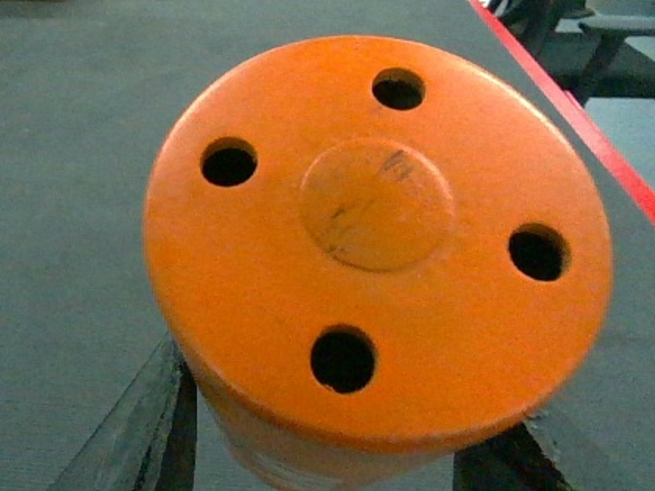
### Not the length, the width: how wide is the round orange cap? [centimeters]
4.7

### In this picture, how far from the camera is the round orange cap? [centimeters]
6.2

